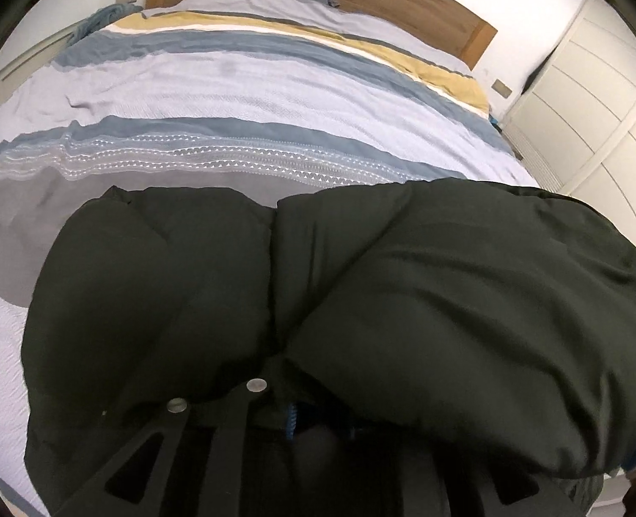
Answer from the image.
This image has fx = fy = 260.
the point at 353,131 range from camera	340 millimetres
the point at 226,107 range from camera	286 millimetres
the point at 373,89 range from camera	480 millimetres
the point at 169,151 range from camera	222 millimetres
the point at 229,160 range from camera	237 millimetres
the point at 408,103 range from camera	503 millimetres
